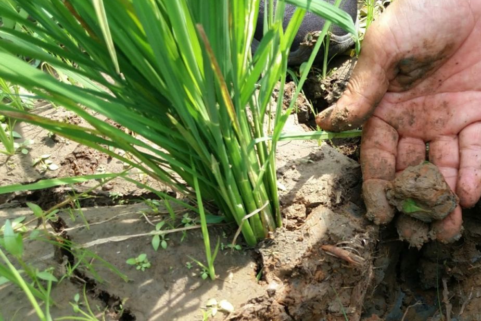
I'm wondering whether the soil clump in hand is less wide than 3 inches. (Y/N)
=> Y.
